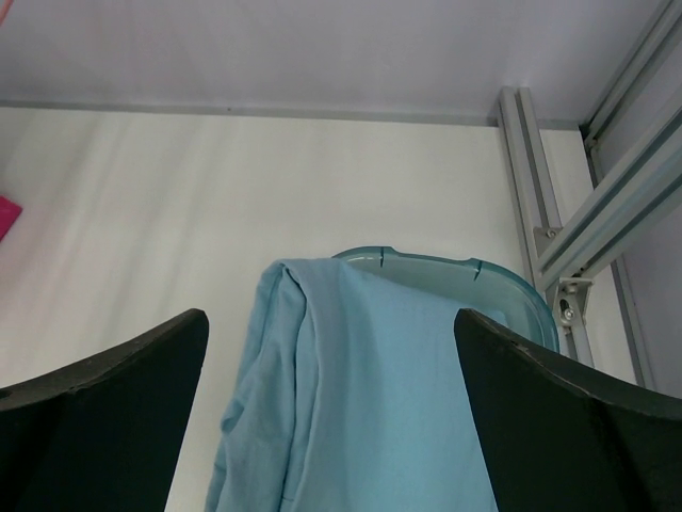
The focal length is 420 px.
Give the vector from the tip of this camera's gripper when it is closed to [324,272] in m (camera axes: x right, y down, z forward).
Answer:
(-0.011, -0.008, 0.236)

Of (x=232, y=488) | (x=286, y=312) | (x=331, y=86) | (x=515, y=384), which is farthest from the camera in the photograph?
(x=331, y=86)

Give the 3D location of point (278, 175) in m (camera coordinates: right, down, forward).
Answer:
(-0.088, -0.119, 0.592)

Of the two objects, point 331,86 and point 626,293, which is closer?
point 626,293

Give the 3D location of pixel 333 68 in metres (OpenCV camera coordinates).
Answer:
(-0.011, -0.274, 0.598)

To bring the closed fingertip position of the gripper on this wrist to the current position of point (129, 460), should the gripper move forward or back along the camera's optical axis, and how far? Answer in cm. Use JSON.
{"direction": "back", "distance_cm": 5.5}

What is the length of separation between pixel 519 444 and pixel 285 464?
10.18 inches

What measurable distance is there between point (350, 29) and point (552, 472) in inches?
22.61

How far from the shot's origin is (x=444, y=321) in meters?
0.406

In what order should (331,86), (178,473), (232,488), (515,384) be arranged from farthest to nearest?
(331,86), (178,473), (232,488), (515,384)

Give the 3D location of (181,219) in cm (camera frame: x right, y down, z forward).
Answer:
(-21.5, -5.5, 56.3)

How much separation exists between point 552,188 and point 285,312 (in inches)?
14.74

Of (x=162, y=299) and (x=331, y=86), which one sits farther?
(x=331, y=86)

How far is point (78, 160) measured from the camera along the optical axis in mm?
617

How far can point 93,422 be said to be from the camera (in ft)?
0.261

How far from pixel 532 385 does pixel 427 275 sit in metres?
0.352

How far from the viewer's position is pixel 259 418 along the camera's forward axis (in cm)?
32.2

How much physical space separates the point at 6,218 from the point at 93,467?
0.638m

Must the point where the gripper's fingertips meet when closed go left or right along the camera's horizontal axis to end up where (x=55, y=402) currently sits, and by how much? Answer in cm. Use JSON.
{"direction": "left", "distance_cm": 4.5}

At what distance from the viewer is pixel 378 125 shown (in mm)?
630

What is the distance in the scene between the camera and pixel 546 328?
1.316ft

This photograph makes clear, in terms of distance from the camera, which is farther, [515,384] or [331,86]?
[331,86]

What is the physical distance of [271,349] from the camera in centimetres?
36.3

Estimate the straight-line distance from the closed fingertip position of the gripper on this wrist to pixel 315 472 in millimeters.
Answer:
213

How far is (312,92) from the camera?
0.637 metres

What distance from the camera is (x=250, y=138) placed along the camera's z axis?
0.625 m

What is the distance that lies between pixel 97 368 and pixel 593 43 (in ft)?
2.145
